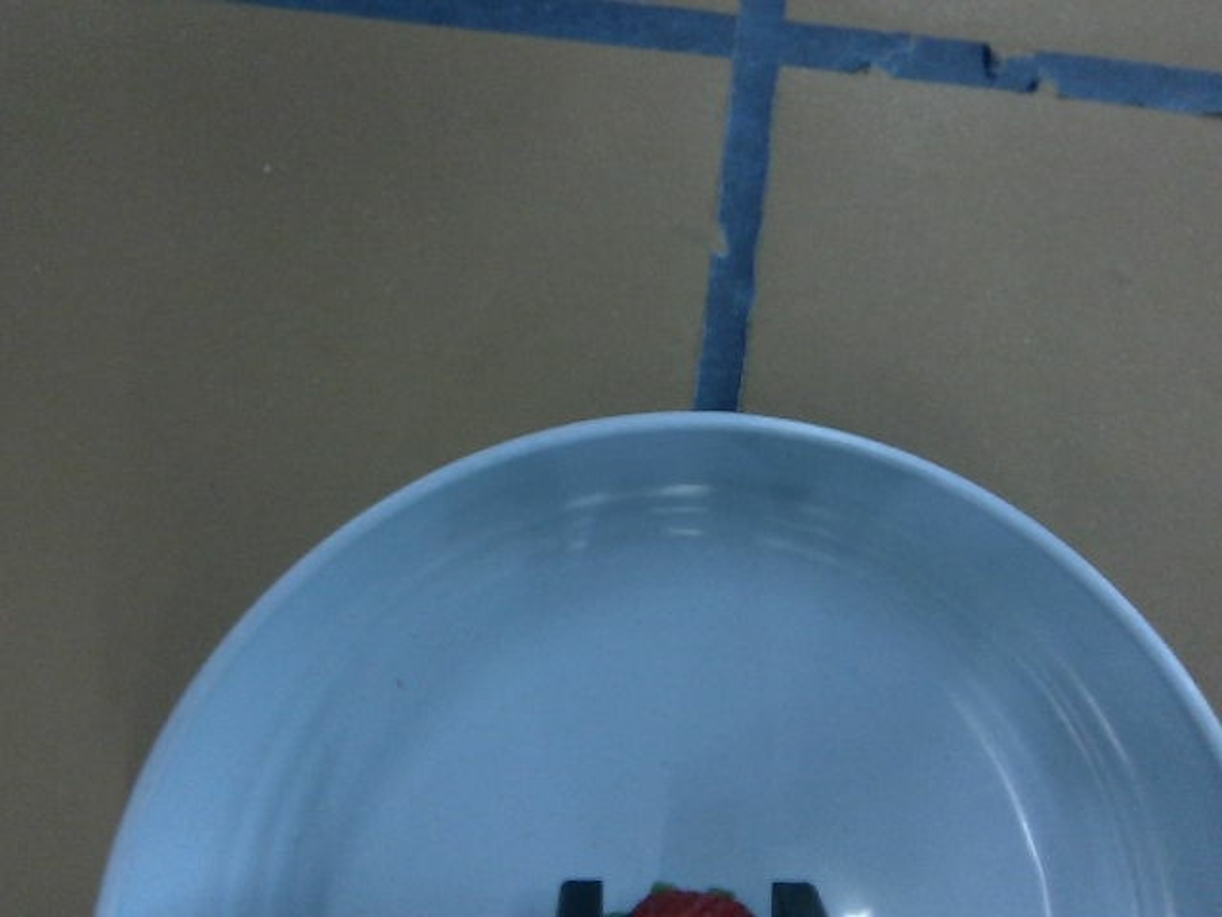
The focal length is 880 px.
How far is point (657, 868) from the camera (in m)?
0.167
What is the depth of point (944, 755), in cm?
16.9
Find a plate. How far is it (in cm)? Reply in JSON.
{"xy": [671, 650], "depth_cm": 17.0}
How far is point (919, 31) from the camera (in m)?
0.183
